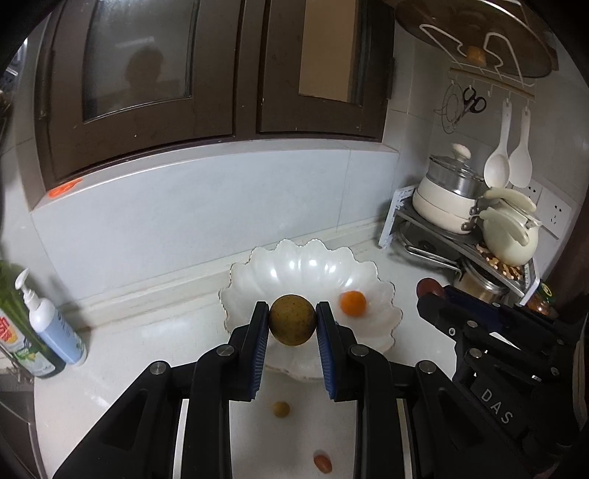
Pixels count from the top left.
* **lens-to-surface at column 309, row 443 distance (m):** 0.207
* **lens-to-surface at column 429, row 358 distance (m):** 0.309
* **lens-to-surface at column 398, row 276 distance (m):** 0.483
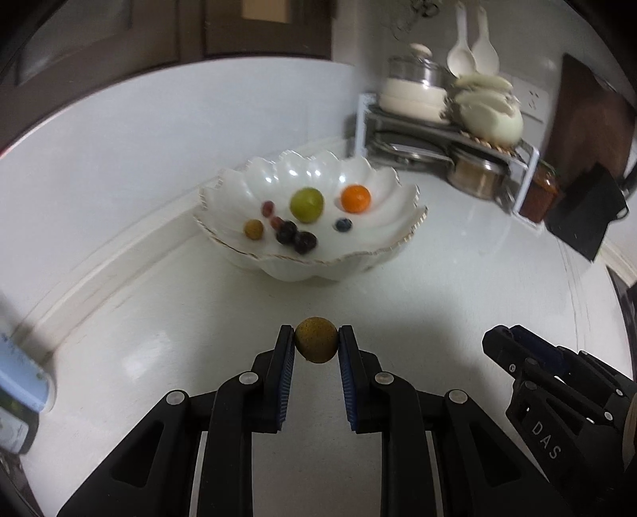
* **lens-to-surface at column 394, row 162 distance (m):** 0.558
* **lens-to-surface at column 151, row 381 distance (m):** 0.175
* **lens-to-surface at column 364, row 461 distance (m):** 0.139
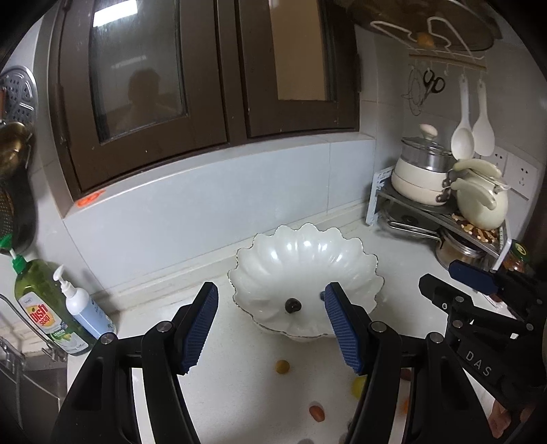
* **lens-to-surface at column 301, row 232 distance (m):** 0.476
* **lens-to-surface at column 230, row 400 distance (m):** 0.234
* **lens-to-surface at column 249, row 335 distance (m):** 0.333
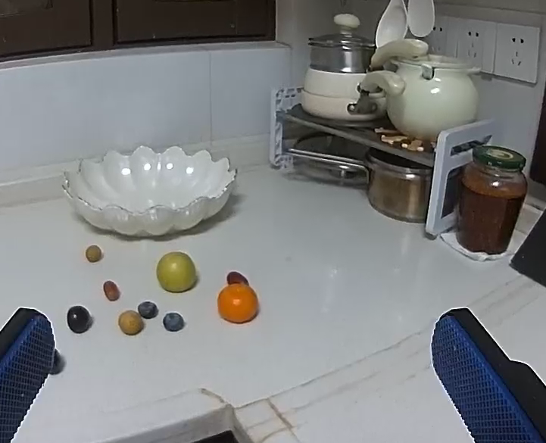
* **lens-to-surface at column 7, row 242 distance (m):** 0.613
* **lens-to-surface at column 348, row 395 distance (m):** 0.357
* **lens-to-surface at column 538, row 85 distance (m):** 0.614
